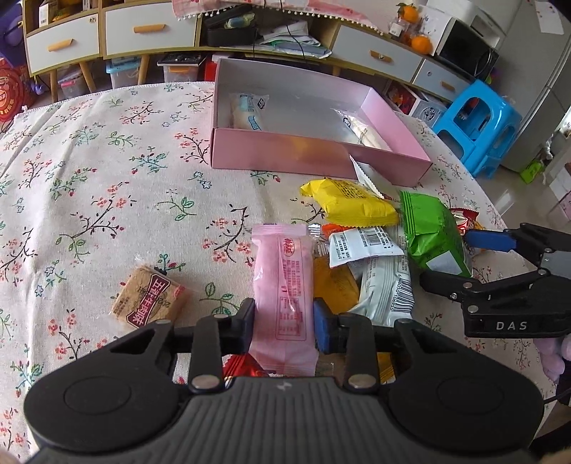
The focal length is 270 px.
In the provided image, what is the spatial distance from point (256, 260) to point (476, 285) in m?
0.144

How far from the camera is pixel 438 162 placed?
0.372 m

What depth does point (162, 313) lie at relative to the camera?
5.40 inches

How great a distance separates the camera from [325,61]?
90.9 centimetres

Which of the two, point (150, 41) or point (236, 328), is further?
point (150, 41)

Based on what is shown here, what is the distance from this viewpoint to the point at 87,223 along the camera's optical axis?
0.173 metres

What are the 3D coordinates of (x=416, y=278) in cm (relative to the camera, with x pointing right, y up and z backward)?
(12.2, -3.3, -22.1)

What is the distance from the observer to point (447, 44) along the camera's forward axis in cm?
81.1

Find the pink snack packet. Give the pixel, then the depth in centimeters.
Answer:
(282, 286), 14.5 centimeters

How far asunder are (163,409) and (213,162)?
215mm

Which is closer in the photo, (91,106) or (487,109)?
(91,106)

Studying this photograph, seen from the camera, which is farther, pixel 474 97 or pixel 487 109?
pixel 487 109

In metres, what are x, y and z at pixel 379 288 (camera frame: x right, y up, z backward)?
(0.061, -0.029, -0.157)

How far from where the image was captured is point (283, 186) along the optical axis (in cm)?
24.5

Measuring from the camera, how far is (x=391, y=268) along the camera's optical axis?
16.3 cm

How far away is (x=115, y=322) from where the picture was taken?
142 mm

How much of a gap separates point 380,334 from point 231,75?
370 mm

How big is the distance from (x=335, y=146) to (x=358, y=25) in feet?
3.234

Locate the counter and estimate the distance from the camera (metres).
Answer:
[107, 178], 0.200 metres
